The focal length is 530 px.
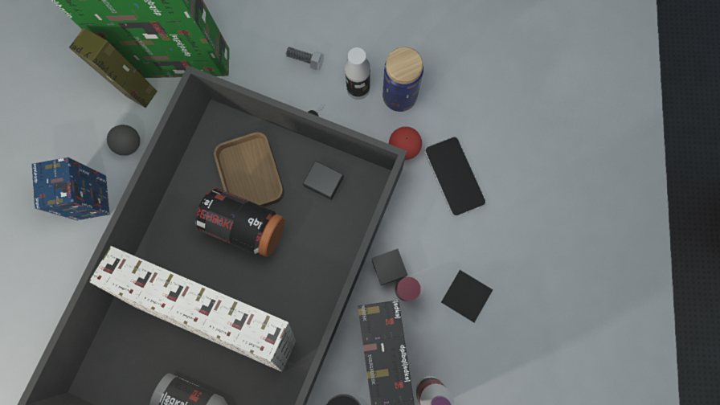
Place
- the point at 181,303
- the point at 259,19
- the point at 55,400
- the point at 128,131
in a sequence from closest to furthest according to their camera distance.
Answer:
the point at 181,303 → the point at 55,400 → the point at 128,131 → the point at 259,19

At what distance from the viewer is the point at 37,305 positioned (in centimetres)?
95.7

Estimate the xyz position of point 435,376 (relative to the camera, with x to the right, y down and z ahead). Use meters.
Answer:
(0.131, 0.300, 0.922)

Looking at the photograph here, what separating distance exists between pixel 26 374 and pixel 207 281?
35.0 cm

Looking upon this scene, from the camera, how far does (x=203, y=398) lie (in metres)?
0.87

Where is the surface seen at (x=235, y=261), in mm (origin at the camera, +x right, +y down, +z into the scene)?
(-225, 106, 962)

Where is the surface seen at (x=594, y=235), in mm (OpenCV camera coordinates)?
(422, 60, 963)

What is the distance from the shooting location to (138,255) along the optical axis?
96.7 centimetres

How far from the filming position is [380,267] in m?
0.91

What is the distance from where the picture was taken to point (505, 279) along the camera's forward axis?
0.95 m

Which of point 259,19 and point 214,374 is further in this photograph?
point 259,19

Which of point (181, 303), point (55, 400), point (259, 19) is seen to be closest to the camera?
point (181, 303)

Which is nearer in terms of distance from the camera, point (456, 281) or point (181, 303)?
point (181, 303)

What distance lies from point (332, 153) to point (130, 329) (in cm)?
47.6

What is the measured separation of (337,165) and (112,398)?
22.25 inches

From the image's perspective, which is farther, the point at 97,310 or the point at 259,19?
the point at 259,19

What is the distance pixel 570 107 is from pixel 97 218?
906mm

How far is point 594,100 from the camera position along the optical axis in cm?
101.0

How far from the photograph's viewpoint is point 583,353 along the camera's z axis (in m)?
0.93

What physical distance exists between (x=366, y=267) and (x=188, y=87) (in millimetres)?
442

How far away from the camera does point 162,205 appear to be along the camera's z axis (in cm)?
98.4

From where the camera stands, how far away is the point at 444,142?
99.1 cm

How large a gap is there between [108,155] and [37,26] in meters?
0.31
